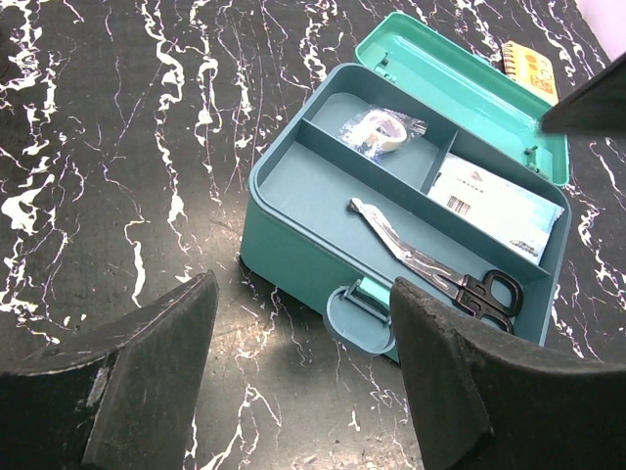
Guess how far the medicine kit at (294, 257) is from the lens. It's roughly 26 cm from the lens.
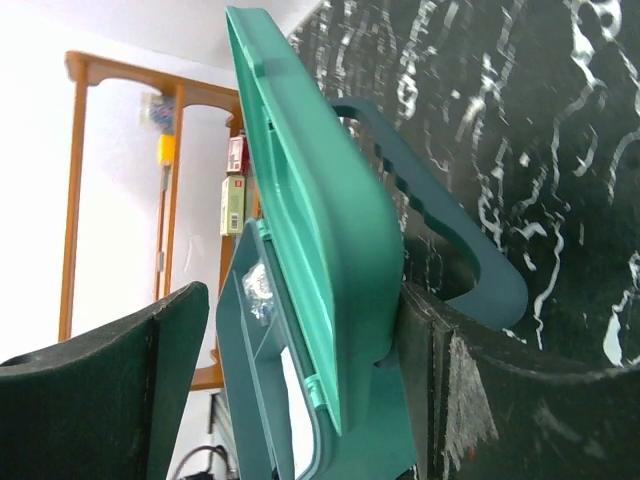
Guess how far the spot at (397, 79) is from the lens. It's roughly 38 cm from the lens.
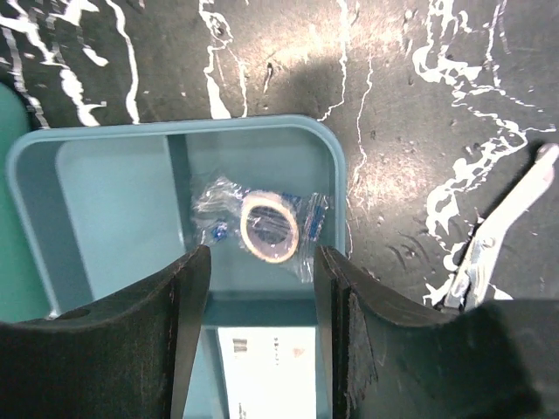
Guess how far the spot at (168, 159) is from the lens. It's roughly 16 cm from the lens.
